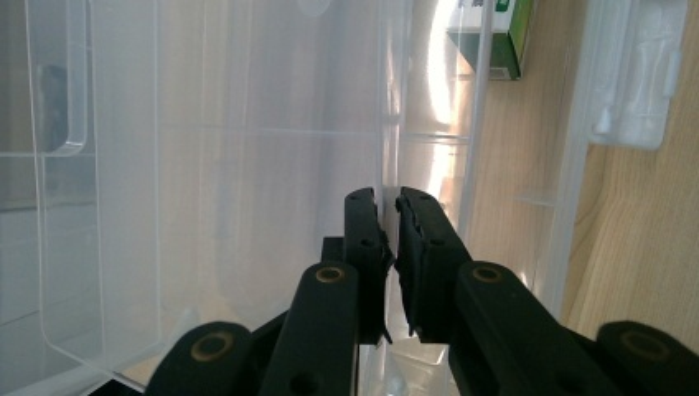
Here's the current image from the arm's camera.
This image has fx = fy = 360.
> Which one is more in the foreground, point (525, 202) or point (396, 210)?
point (396, 210)
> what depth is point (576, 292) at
0.229m
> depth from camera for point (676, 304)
0.206m
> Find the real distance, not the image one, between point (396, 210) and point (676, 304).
0.201m
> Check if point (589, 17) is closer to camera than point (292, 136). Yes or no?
yes
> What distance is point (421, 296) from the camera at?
0.080m
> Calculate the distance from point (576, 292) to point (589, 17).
0.169m
